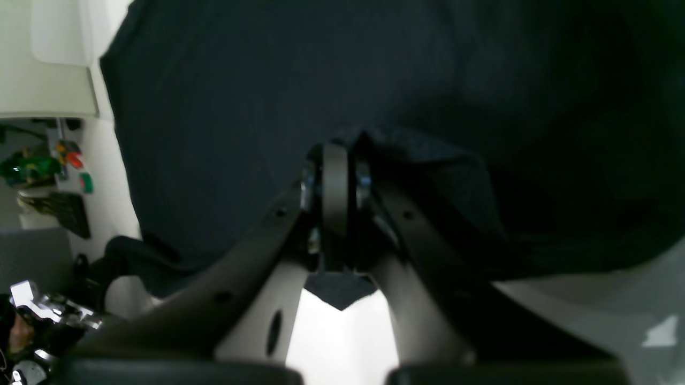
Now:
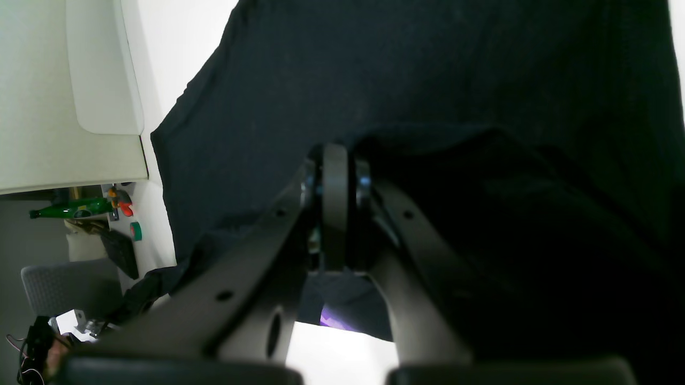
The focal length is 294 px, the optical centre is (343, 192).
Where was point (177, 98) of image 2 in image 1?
[129, 6]
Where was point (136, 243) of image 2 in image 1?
[86, 197]
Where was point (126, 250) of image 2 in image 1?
[76, 207]
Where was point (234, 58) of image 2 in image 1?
out of view
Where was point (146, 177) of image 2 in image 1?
[96, 114]
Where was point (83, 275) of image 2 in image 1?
[29, 242]
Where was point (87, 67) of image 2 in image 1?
out of view
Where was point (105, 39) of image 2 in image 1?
out of view
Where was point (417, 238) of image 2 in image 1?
on the gripper
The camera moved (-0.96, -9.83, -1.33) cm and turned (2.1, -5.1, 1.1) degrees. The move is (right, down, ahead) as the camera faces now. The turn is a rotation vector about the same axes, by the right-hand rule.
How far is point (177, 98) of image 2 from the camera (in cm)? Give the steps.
Match in image 1: (129, 6)
Lens distortion: small
Without the rotation = (129, 6) rotated by (-2.1, 5.1, -1.1) degrees = (168, 34)
Parallax in y = 34 − 98 = -64 px
Pixels from centre = 34 − 192 = -158 px
Depth = (focal length × move down − pixels from centre × move ahead) ÷ parallax = (294 × (-9.83) − (-158) × (-1.33)) ÷ (-64) = (-2890.02 − 210.14) ÷ (-64) = -3100.16 ÷ (-64) = 48.4 cm
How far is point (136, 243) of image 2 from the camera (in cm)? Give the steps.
Match in image 1: (86, 197)
Lens distortion: small
Without the rotation = (86, 197) rotated by (-2.1, 5.1, -1.1) degrees = (129, 211)
Parallax in y = 211 − 243 = -32 px
Pixels from centre = 211 − 192 = 19 px
Depth = (focal length × move down − pixels from centre × move ahead) ÷ parallax = (294 × (-9.83) − 19 × (-1.33)) ÷ (-32) = (-2890.02 − (-25.27)) ÷ (-32) = -2864.75 ÷ (-32) = 89.5 cm
